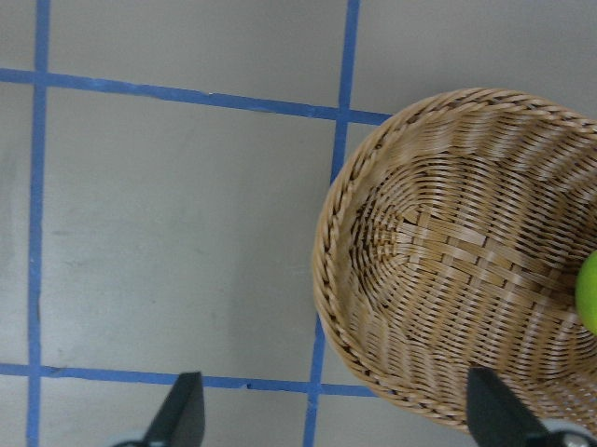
### in gripper frame, up/down to the basket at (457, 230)? (Unit: inches)
up 1.3 inches

### what sideways move puts the gripper in line with the basket? (Unit: inches)
right 4.5 inches

### Would a 17 inches advance of the TCP along its approach vector fall short of the basket? Reply YES or NO.
NO

